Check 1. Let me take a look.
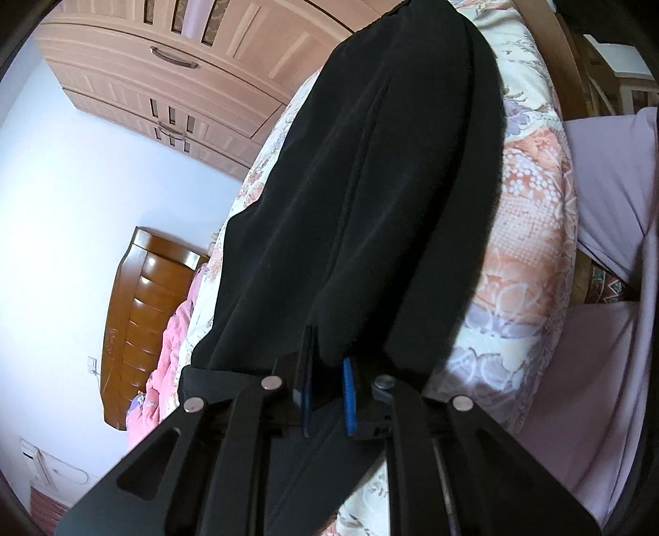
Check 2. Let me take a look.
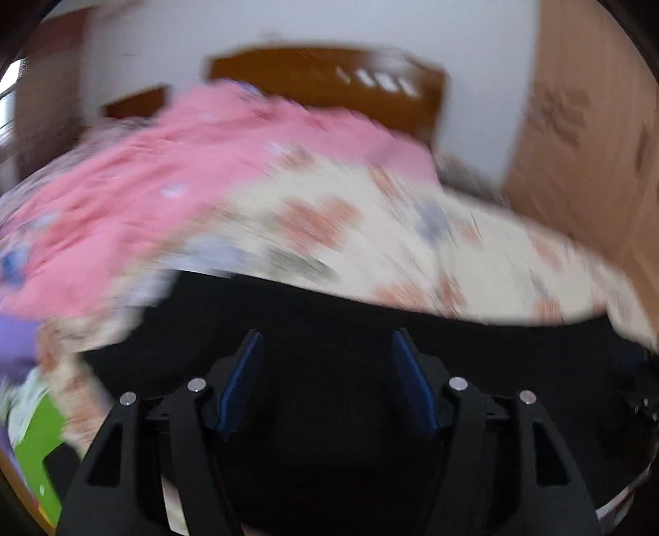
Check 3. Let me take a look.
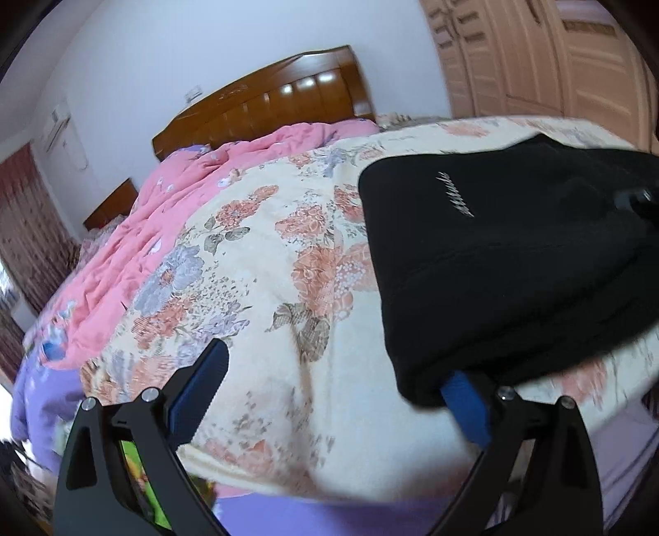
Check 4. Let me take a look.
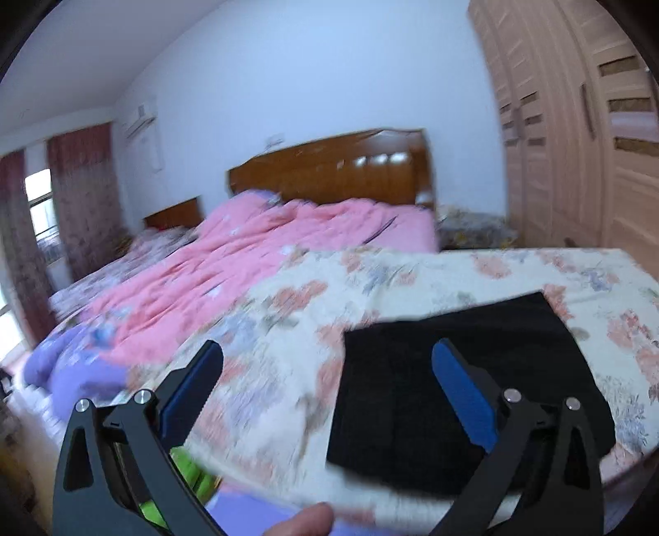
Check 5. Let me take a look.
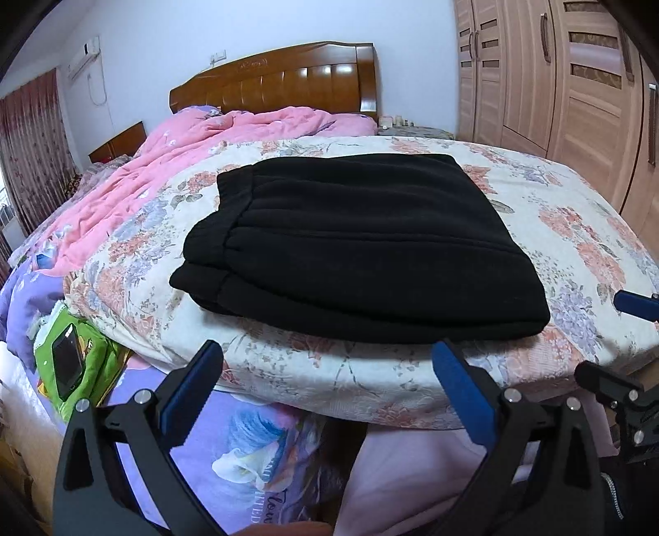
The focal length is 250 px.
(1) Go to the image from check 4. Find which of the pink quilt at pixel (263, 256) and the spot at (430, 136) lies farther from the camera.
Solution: spot at (430, 136)
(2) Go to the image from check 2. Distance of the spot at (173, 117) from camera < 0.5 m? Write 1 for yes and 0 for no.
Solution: 0
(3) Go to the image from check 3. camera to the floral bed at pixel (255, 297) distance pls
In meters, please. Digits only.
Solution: 0.22
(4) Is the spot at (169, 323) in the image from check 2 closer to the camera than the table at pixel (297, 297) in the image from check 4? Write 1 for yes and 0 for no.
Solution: 1
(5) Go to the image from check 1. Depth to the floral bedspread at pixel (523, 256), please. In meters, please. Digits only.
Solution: 0.08
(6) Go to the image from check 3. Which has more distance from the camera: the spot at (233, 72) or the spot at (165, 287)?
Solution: spot at (233, 72)
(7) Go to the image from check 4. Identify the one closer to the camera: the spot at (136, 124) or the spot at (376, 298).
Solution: spot at (376, 298)
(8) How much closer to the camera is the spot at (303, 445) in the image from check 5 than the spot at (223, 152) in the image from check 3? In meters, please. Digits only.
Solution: 1.01
